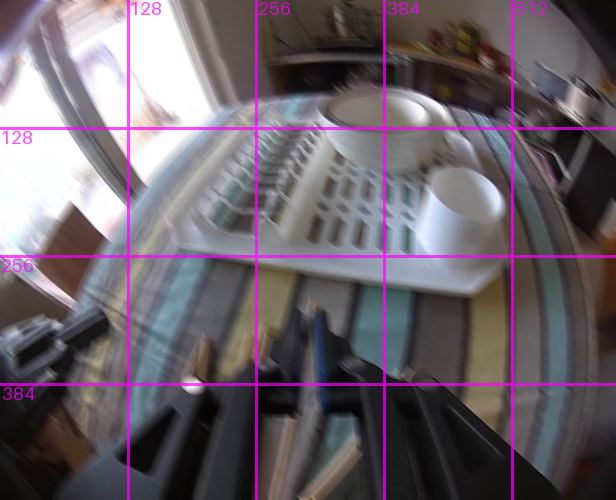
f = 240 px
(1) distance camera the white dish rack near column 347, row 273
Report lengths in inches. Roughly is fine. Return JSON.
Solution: {"answer_in": 8}
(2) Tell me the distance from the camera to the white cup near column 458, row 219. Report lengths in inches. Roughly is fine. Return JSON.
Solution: {"answer_in": 5}
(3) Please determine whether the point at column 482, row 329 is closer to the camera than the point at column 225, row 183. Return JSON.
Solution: {"answer": true}
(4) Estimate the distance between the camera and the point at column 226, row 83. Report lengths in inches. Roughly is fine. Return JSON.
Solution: {"answer_in": 34}
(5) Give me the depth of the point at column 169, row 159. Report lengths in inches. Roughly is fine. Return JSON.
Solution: {"answer_in": 16}
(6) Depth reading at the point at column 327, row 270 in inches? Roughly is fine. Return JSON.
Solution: {"answer_in": 8}
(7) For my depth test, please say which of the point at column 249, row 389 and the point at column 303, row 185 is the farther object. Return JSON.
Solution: {"answer": "point at column 303, row 185"}
